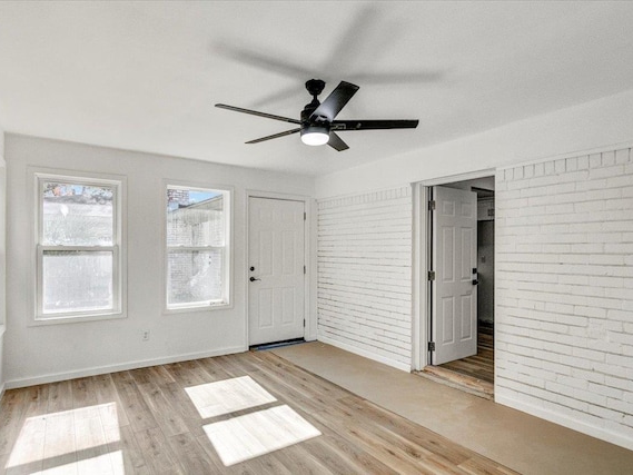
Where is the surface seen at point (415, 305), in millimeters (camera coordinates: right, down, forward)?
(1102, 756, 4263)

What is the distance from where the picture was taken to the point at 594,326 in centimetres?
280

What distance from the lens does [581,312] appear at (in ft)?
9.40

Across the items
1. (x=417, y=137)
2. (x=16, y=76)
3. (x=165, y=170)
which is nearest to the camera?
(x=16, y=76)

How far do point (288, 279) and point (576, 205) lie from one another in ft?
11.7

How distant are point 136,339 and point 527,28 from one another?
14.6ft

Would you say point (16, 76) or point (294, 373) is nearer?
point (16, 76)

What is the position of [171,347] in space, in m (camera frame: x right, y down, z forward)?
(-1.71, 1.30, 4.50)

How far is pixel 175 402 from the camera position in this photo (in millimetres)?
3369

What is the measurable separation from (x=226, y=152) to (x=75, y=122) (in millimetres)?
1460

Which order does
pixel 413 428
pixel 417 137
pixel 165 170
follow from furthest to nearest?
pixel 165 170, pixel 417 137, pixel 413 428

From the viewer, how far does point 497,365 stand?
133 inches

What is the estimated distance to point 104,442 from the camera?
2690 millimetres

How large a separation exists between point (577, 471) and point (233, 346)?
3.71m

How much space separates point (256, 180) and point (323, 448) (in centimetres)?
346

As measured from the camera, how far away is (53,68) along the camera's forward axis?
2.33 metres

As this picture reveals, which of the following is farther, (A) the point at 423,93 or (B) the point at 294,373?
(B) the point at 294,373

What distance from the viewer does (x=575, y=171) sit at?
2911mm

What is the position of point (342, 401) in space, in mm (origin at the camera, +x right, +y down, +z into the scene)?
(228, 1461, 3415)

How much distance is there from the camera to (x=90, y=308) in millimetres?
4059

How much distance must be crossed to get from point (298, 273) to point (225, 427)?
283cm

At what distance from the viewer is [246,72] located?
7.78 ft

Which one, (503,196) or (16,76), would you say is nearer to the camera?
(16,76)
